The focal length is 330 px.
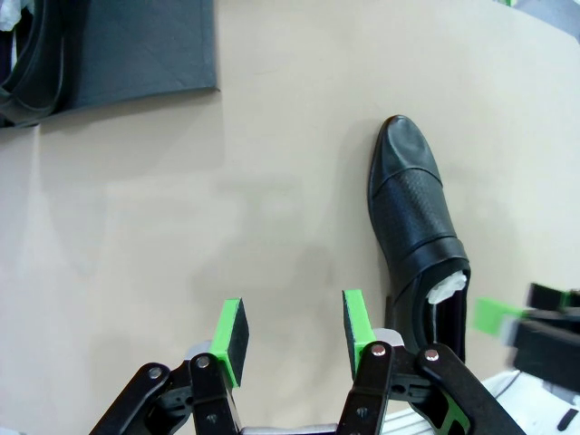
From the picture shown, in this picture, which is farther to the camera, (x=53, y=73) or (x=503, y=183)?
(x=503, y=183)

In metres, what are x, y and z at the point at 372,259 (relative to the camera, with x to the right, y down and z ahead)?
(0.090, 0.041, 0.355)

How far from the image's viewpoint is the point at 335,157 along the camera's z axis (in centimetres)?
34.6

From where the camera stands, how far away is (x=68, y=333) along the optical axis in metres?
0.302

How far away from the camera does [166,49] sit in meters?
0.248

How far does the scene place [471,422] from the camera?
6.4 cm

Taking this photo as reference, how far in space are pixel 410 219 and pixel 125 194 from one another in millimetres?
287

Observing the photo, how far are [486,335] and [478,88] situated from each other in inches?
13.55

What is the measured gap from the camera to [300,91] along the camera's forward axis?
1.109ft

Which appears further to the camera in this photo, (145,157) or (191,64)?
(145,157)

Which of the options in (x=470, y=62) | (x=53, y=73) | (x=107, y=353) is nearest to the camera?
(x=53, y=73)

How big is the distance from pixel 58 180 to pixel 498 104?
0.573 meters

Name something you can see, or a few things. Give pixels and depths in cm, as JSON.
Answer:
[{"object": "stand", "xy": [137, 46], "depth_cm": 24.2}]

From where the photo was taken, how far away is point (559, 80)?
410mm

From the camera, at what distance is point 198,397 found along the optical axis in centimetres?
8.4

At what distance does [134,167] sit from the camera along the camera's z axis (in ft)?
1.026

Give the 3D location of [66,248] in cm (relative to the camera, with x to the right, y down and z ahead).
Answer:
(-24.6, 2.9, 30.1)

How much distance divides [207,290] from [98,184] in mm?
164
